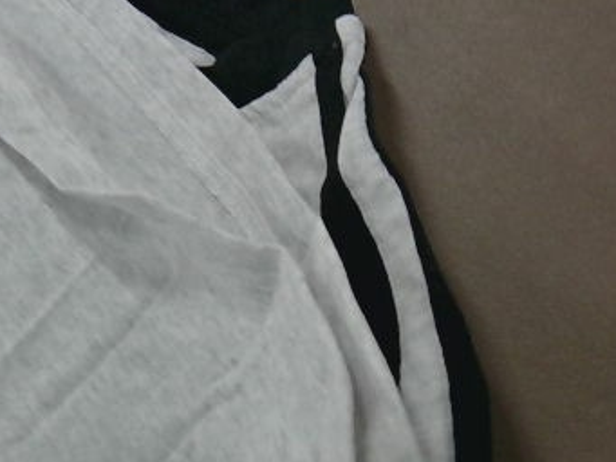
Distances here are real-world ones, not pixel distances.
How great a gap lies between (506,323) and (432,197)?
4.0 cm

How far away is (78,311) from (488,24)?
14.7cm

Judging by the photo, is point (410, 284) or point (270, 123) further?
point (270, 123)

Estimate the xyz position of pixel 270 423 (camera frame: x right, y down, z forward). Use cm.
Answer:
(-1.0, 5.1, 22.0)

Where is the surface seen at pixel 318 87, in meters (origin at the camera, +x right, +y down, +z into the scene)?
(0.003, -0.041, 0.244)

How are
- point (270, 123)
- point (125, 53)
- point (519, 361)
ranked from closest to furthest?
point (519, 361) < point (270, 123) < point (125, 53)

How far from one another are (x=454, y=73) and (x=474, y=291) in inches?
2.51

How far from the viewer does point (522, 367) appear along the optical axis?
0.201 m

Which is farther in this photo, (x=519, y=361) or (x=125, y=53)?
(x=125, y=53)

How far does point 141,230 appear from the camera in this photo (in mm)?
258

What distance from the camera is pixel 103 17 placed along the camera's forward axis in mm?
294

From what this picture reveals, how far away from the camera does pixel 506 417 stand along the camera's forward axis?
7.81 inches

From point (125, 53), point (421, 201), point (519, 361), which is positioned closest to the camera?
point (519, 361)

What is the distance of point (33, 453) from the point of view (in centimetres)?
24.5

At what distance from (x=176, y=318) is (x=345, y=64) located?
0.287 feet

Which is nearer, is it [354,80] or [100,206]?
[354,80]

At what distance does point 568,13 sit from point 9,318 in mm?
190

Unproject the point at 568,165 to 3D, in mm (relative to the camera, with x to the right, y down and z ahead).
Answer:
(66, -16, 215)

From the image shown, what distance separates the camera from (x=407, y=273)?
0.213 m

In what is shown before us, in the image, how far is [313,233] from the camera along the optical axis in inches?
9.19

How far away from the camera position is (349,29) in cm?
24.6

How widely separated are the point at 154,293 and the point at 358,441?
0.083m

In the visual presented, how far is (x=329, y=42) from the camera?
0.249 m
